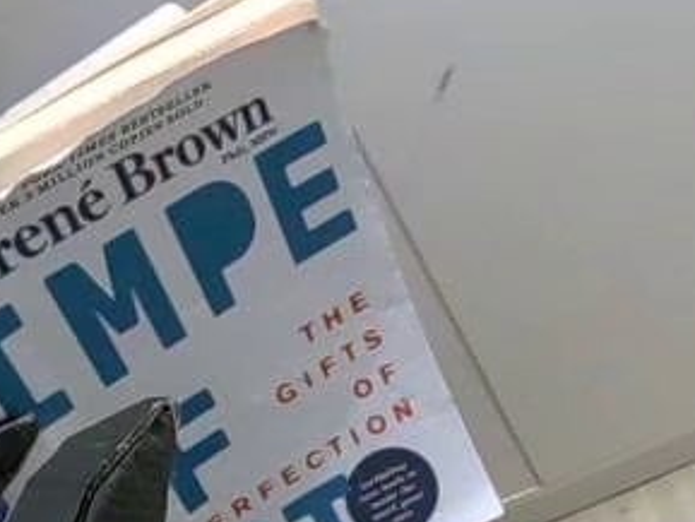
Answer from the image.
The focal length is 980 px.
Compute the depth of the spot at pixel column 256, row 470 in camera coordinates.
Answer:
12.2 in.
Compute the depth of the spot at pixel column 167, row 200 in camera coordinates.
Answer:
10.6 in.
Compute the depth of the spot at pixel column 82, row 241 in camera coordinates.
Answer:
10.3 in.
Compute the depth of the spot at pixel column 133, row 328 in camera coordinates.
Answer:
10.9 in.
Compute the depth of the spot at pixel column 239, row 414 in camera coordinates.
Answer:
11.8 in.
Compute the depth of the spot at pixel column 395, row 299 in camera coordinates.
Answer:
12.1 in.
